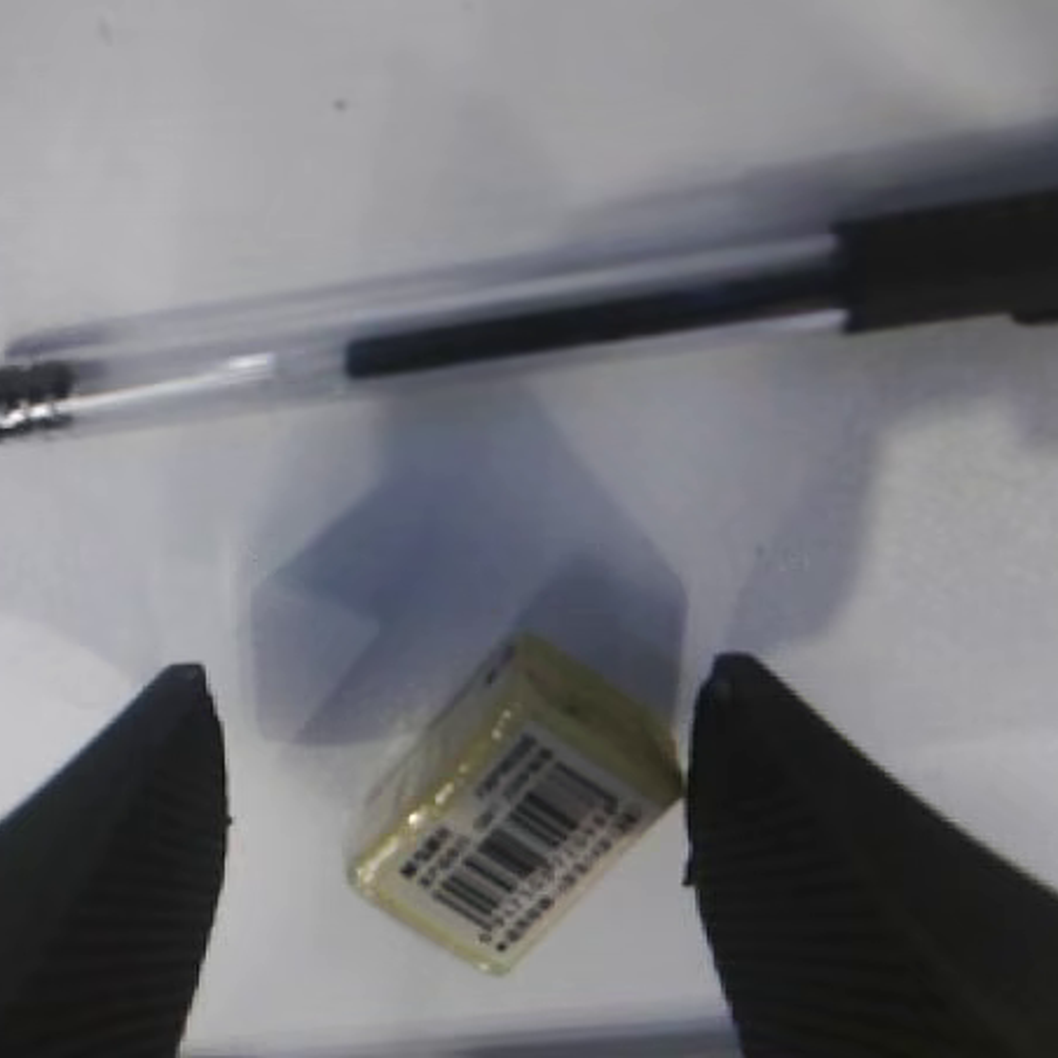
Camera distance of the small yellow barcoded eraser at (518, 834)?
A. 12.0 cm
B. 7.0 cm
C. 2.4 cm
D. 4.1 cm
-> A
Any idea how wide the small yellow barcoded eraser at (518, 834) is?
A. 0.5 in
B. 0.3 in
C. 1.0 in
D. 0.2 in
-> C
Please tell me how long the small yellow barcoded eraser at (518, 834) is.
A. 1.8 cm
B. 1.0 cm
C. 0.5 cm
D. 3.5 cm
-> D
